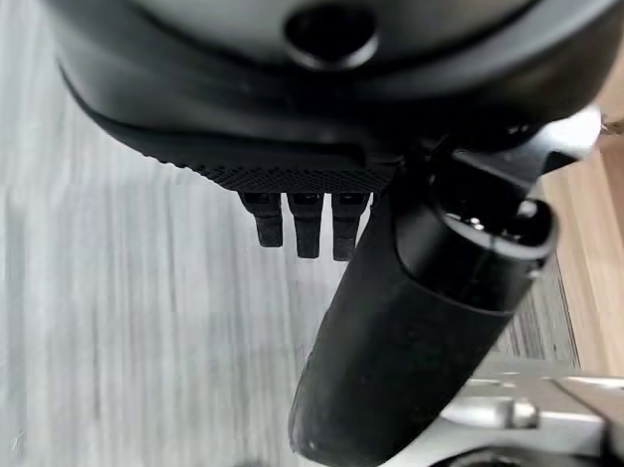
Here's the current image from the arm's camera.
What's the depth to pixel column 170, row 447? Tell me briefly.
Answer:
Pixel column 170, row 447 is at a depth of 53.8 centimeters.
Pixel column 200, row 32 and pixel column 162, row 384: which of them is farther from the lens? Answer in a sentence.
Answer:
Of pixel column 200, row 32 and pixel column 162, row 384, the camera is farther from pixel column 162, row 384.
please estimate depth for pixel column 332, row 355
Tell me briefly.
Answer:
Pixel column 332, row 355 is at a depth of 8.0 centimeters.
I need the actual distance from pixel column 91, row 335 to pixel column 75, row 234, not the on-screen one. Answer in a sentence.
Answer:
In the real scene, pixel column 91, row 335 and pixel column 75, row 234 are separated by 18.8 centimeters, point to point.
Guess how far pixel column 207, row 370 is from the lens. Tell me briefly.
Answer:
The depth at pixel column 207, row 370 is 56.4 centimeters.
Report the depth value at pixel column 75, row 234. Answer in a sentence.
Answer:
The camera sees pixel column 75, row 234 at a depth of 58.7 centimeters.
What is the depth value of pixel column 91, row 335? Tell me briefly.
Answer:
Pixel column 91, row 335 sits 55.9 centimeters from the camera.
Report the point-to-point distance between pixel column 207, row 370 and pixel column 200, row 32. Answer in a sentence.
Answer:
The straight-line distance between pixel column 207, row 370 and pixel column 200, row 32 is 61.8 centimeters.
